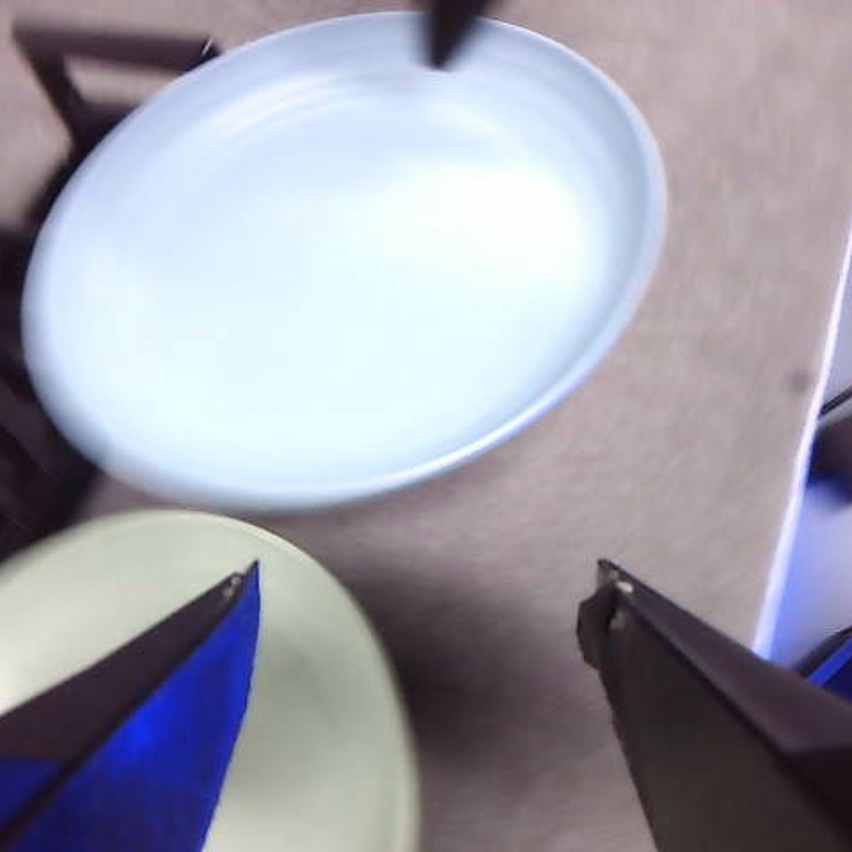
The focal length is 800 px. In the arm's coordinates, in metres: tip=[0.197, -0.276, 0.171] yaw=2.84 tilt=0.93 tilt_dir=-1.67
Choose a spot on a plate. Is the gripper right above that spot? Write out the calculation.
Plate: at (339, 261)
Where the gripper would land: (567, 776)
Gap right in the image ~ -0.060 m
Gap up in the image ~ 0.174 m
Image right, in the arm's axes = (cos(yaw), sin(yaw)) = (cos(2.84), sin(2.84)) = (-0.955, 0.297)
Image up, in the arm's axes = (-sin(yaw), cos(yaw)) = (-0.297, -0.955)
Move = gap right * image right + gap up * image up = -0.060 * (-0.955, 0.297) + 0.174 * (-0.297, -0.955) = (0.006, -0.184) m
New position = tip + move = (0.197, -0.276) + (0.006, -0.184) = (0.203, -0.460) m
Distance to move = sqrt(0.006**2 + (-0.184)**2) = 0.184 m
Lined up (within 0.02 m)? 0.184 >= 0.02, so no
